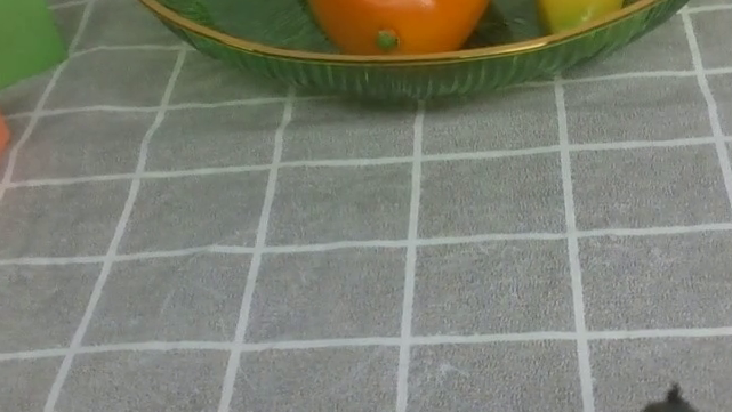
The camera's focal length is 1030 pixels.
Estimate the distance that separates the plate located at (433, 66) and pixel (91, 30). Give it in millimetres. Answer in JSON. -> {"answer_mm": 179}
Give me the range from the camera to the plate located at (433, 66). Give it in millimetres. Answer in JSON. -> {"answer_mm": 328}
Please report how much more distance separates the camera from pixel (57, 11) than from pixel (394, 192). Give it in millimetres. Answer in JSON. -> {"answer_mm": 117}
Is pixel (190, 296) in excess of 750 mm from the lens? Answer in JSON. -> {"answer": false}
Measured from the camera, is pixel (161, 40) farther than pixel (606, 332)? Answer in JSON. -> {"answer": true}
